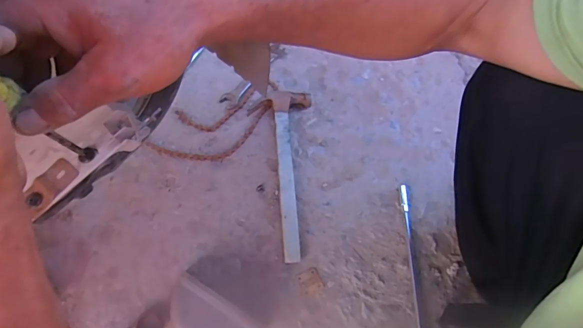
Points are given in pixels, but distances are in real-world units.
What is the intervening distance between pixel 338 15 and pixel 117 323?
572mm

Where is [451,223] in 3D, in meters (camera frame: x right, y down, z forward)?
(0.293, 0.110, 0.670)

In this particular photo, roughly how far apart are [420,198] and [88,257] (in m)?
0.594

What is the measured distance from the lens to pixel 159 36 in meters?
0.206

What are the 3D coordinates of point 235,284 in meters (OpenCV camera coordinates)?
(-0.092, 0.198, 0.599)

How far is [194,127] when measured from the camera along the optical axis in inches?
28.61

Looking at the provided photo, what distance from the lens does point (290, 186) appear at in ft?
2.183

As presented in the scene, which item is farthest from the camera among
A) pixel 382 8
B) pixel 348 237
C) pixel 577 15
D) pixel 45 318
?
pixel 348 237

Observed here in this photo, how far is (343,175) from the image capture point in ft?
2.291

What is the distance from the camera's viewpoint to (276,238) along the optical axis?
0.644 m

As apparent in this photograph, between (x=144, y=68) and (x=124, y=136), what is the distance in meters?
0.138

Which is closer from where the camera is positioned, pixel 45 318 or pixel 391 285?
pixel 45 318

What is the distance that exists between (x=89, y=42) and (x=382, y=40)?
217 mm

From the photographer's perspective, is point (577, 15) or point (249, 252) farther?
point (249, 252)

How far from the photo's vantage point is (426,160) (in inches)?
28.02

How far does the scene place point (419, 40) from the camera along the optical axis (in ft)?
1.017

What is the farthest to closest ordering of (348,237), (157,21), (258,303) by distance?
(348,237) > (258,303) > (157,21)

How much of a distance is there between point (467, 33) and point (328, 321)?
47.5 cm

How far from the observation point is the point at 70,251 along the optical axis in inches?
24.29

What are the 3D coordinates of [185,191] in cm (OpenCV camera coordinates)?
(-19.3, 5.1, 66.8)

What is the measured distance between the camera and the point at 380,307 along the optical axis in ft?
1.974

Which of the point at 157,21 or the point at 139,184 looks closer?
the point at 157,21

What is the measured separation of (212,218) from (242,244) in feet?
0.239
